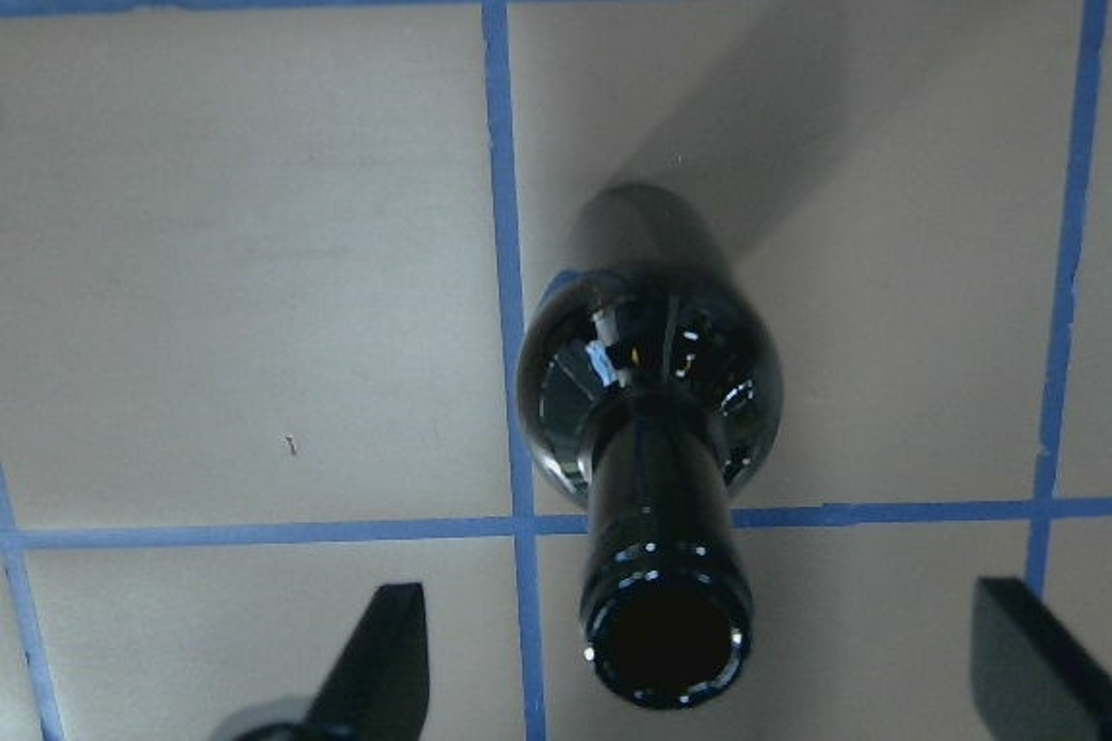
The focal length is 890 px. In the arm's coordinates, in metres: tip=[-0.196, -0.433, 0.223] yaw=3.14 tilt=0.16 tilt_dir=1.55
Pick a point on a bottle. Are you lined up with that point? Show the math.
Bottle: at (646, 374)
Spot straight below the gripper: (693, 601)
Offset right in the image ≈ -0.007 m
Offset up in the image ≈ 0.019 m
Image right, in the arm's axes = (cos(yaw), sin(yaw)) = (cos(3.14), sin(3.14)) = (-1.000, 0.002)
Image up, in the arm's axes = (-sin(yaw), cos(yaw)) = (-0.002, -1.000)
Move = offset right * image right + offset up * image up = -0.007 * (-1.000, 0.002) + 0.019 * (-0.002, -1.000) = (0.007, -0.019) m
New position = tip + move = (-0.196, -0.433) + (0.007, -0.019) = (-0.189, -0.452) m
Length of the move = sqrt(0.007^2 + (-0.019)^2) = 0.02025 m
Lined up (within 0.02 m)? 0.02025 >= 0.02, so no
